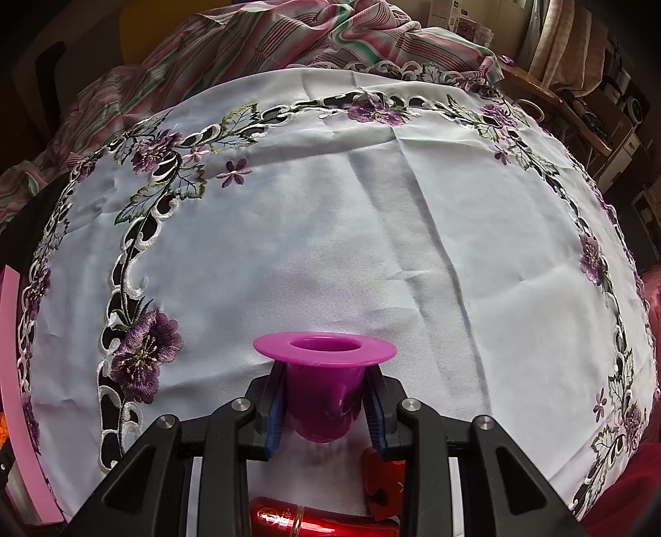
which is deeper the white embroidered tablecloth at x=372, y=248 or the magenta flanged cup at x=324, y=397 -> white embroidered tablecloth
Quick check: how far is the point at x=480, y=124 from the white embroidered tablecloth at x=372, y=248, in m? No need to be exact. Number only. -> 0.25
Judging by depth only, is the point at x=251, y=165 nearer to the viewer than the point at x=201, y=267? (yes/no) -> no
